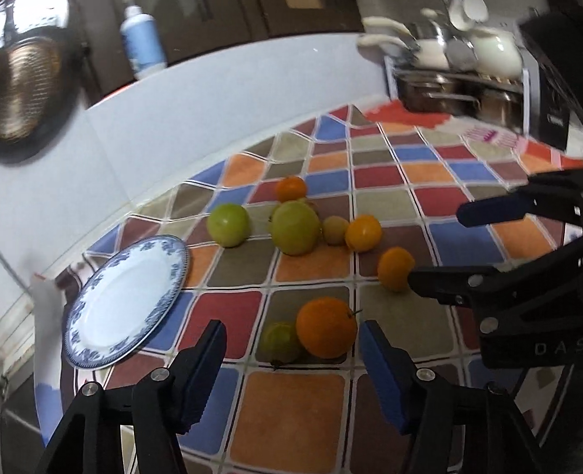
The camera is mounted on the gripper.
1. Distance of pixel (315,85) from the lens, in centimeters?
52.1
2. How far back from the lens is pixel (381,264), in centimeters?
18.9
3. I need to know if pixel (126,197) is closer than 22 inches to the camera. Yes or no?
Yes.
